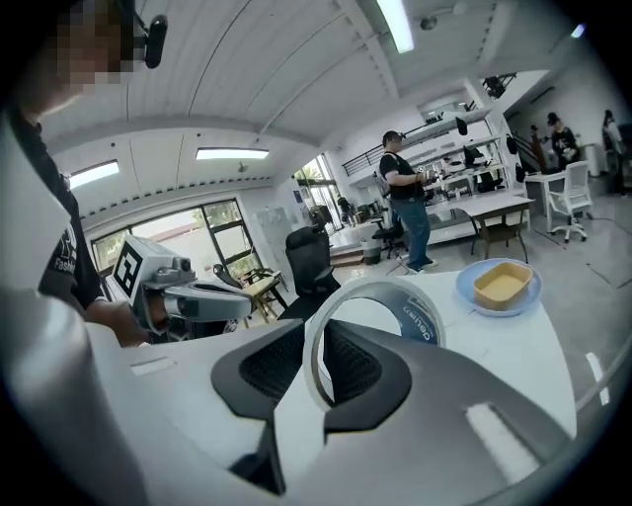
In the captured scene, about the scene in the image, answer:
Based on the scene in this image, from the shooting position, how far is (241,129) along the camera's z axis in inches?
64.25

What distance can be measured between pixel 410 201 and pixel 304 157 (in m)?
2.892

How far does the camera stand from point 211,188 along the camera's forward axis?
9.402ft

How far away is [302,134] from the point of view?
264.1 cm

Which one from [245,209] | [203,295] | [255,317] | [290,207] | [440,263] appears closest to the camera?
[203,295]

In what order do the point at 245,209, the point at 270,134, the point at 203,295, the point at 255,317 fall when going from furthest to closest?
the point at 245,209 > the point at 255,317 > the point at 270,134 > the point at 203,295

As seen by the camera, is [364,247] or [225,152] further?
[364,247]

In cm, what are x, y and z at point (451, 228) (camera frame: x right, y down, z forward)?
(237.2, -32.4, 207.8)

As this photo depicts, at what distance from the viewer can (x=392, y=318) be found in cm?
37.8

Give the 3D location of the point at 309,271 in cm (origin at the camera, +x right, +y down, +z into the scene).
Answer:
(-7.2, 23.8, 145.6)

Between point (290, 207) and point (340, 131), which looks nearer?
point (340, 131)

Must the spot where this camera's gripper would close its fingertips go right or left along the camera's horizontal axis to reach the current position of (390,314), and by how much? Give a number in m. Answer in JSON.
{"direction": "right", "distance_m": 0.228}

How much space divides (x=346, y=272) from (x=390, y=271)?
2.916 ft

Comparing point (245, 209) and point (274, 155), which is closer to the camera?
point (274, 155)

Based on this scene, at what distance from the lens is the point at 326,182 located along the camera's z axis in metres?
5.763

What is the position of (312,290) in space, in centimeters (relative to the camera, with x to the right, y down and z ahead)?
(-4.5, 44.6, 151.2)

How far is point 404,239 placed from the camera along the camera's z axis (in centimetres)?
269.8

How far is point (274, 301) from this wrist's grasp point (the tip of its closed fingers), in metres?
2.932

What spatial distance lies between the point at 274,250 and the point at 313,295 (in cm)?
231.1

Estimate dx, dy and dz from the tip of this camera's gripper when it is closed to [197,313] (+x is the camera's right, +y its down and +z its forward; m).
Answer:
(-0.124, 0.021, 0.024)

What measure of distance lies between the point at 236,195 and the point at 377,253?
360.1 cm

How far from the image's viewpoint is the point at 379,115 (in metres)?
2.255

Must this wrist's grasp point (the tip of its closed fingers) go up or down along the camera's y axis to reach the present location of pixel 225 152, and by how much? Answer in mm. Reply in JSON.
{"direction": "up", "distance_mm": 1376}

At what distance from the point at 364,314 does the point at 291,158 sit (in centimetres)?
403.2

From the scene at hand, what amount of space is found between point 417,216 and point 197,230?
4.148 m

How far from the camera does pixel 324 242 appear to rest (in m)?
1.393

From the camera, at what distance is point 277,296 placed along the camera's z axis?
4.388 ft
